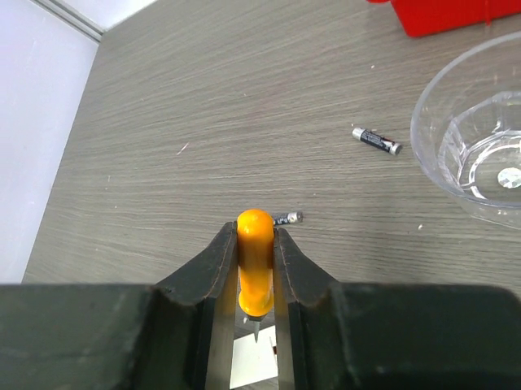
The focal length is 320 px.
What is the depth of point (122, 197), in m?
0.49
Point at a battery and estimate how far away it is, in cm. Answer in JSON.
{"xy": [362, 134], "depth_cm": 26.3}
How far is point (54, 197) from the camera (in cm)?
65.1
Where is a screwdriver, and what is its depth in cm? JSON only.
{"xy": [254, 223], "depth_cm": 12.5}
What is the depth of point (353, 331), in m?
0.03
